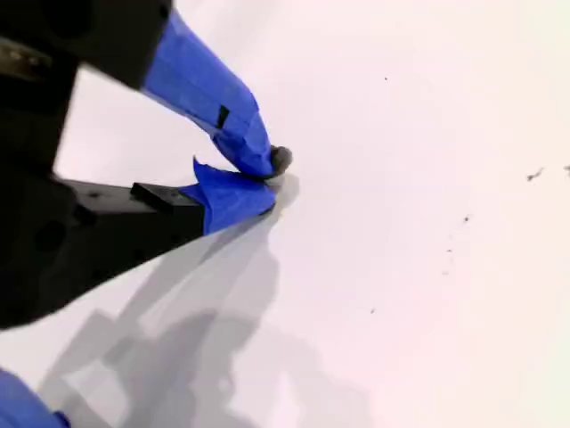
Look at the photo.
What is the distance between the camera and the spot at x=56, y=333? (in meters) 0.144 m, roughly.
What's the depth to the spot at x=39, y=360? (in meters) About 0.140 m.
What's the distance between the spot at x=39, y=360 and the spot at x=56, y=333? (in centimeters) Around 1.1 cm, point to point.
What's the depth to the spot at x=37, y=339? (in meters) Depth: 0.147 m.
